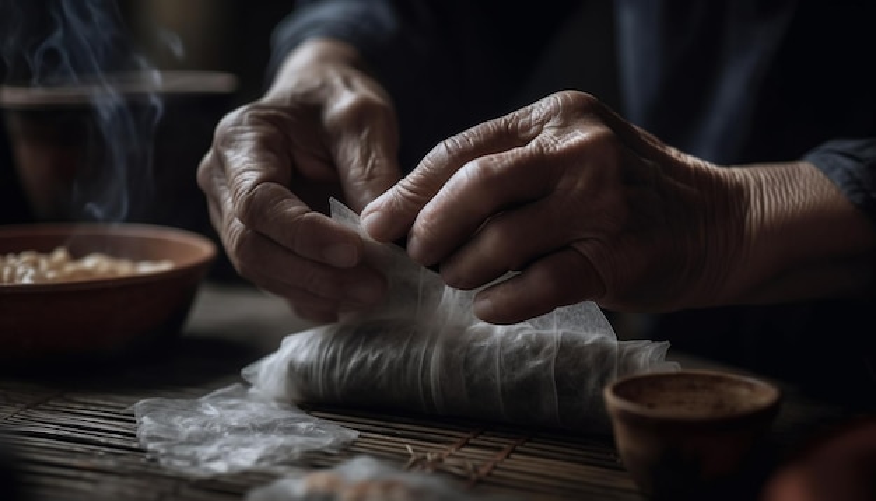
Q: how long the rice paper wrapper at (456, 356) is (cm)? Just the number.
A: 20.3
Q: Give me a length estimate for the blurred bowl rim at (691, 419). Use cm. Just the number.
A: 7.0
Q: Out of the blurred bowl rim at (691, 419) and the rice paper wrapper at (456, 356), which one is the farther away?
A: rice paper wrapper
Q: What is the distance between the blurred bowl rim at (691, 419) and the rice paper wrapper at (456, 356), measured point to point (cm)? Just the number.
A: 15.6
